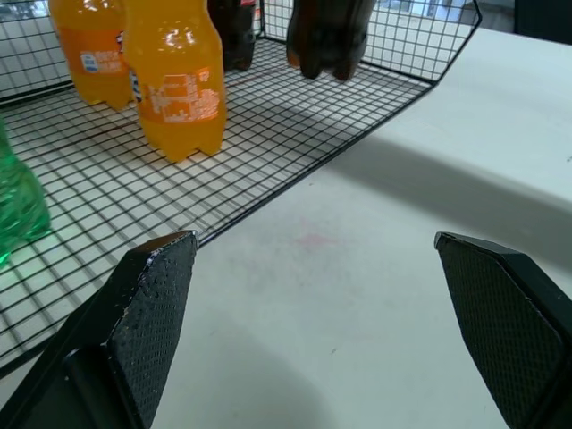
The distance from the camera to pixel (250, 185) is 0.24 m.
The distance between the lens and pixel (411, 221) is 0.22 m.
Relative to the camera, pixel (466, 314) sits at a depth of 0.09 m.
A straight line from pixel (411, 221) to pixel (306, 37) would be 0.14 m long.
